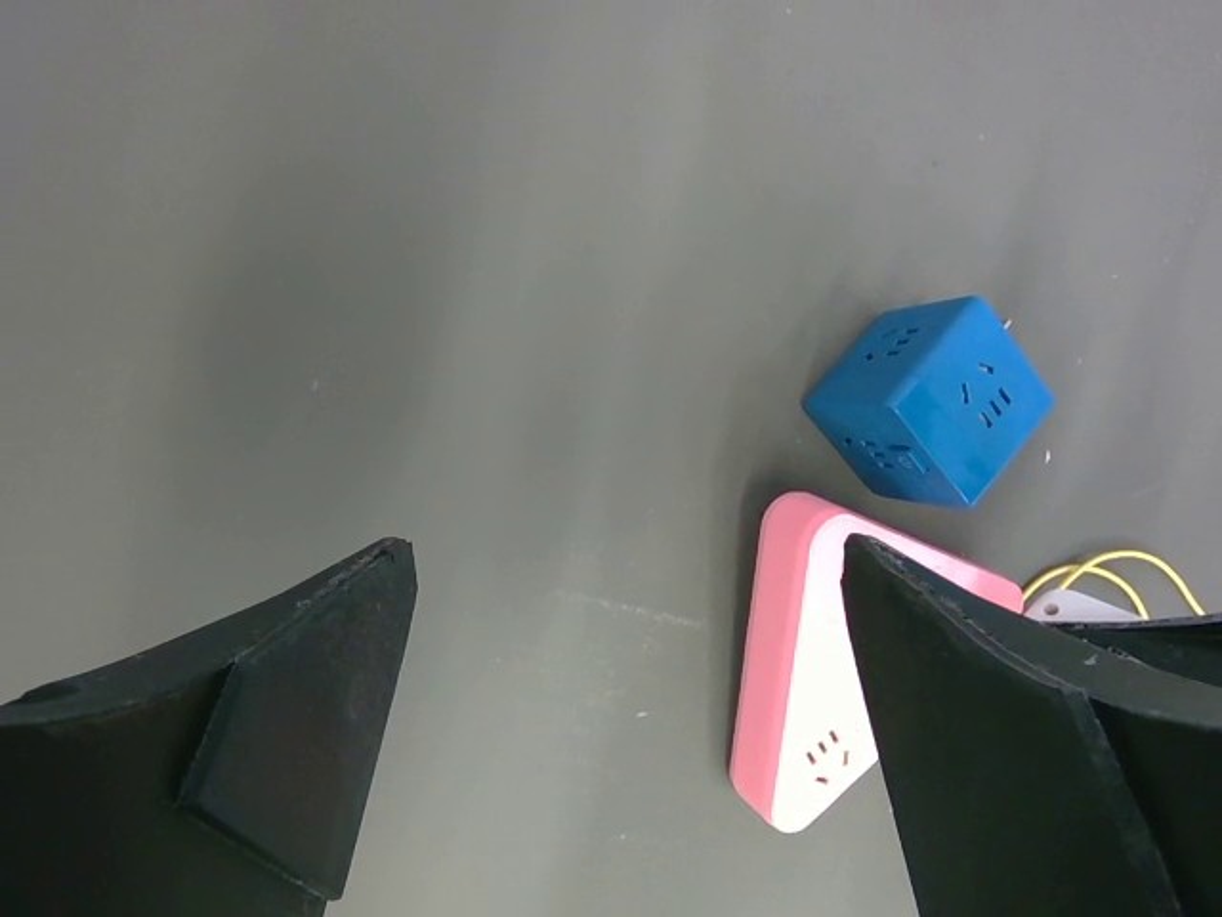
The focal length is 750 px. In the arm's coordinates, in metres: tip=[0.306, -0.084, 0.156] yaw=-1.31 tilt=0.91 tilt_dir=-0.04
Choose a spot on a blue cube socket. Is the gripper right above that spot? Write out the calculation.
Blue cube socket: at (936, 400)
Spot straight below the gripper: (495, 505)
Offset right in the picture ≈ 0.150 m
Offset up in the picture ≈ 0.039 m
Picture right, in the arm's axes = (cos(yaw), sin(yaw)) = (cos(-1.31), sin(-1.31)) = (0.258, -0.966)
Picture up, in the arm's axes = (-sin(yaw), cos(yaw)) = (0.966, 0.258)
Move = offset right × picture right + offset up × picture up = 0.150 × (0.258, -0.966) + 0.039 × (0.966, 0.258) = (0.076, -0.135) m
Goal = tip + move = (0.306, -0.084) + (0.076, -0.135) = (0.382, -0.219) m
Distance to move = √(0.076² + (-0.135)²) = 0.155 m
Lined up (within 0.02 m)? 0.155 ≥ 0.02, so no
